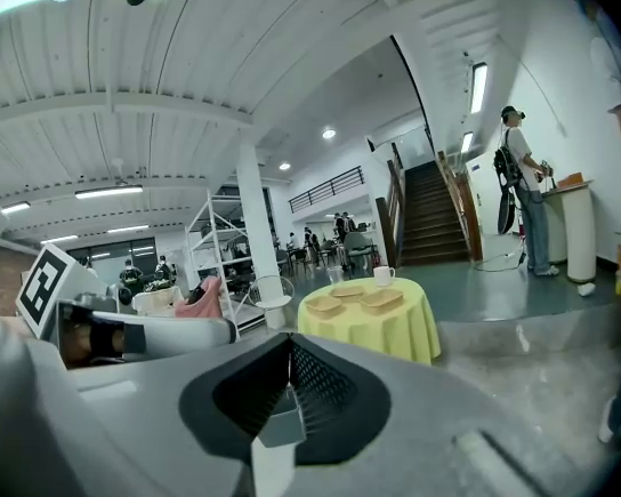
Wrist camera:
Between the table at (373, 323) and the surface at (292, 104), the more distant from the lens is the surface at (292, 104).
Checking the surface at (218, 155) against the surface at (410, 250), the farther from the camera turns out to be the surface at (410, 250).
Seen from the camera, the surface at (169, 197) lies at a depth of 3.32 m.
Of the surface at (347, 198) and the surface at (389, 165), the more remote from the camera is the surface at (347, 198).
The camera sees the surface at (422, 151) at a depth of 5.62 m.
